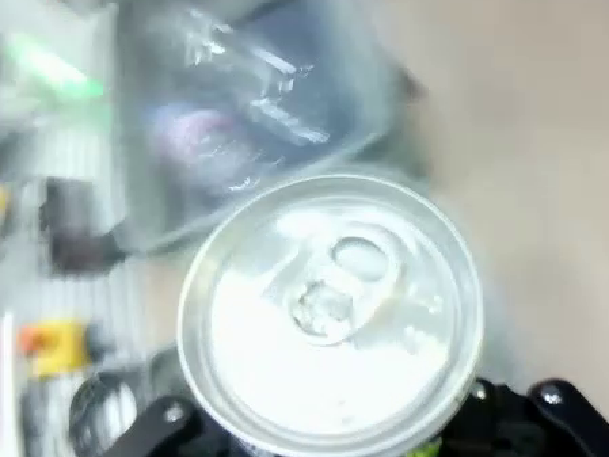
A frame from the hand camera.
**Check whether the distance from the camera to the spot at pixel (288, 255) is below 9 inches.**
Yes.

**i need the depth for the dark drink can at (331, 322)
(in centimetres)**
About 9.0 centimetres from the camera.

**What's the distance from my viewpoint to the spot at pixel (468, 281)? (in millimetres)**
Close to 88 millimetres.

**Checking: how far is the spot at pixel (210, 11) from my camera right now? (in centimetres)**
48.6 centimetres.

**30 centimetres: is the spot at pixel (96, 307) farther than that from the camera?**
Yes.

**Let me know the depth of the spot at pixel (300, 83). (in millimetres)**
The camera is 429 millimetres from the spot at pixel (300, 83).

